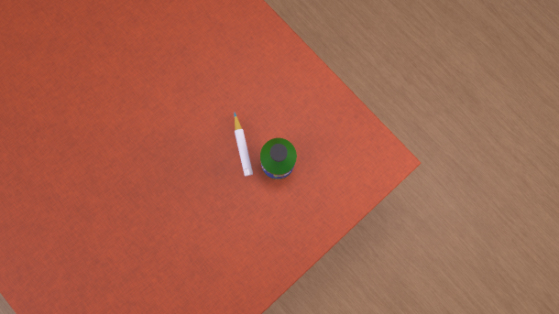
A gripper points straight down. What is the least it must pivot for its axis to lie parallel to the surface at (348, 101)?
about 90°
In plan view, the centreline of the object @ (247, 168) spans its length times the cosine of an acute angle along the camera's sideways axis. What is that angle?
about 77°
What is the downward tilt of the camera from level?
about 83°
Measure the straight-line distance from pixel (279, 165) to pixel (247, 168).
about 13 centimeters
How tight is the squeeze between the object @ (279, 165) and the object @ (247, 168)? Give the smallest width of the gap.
about 2 centimeters
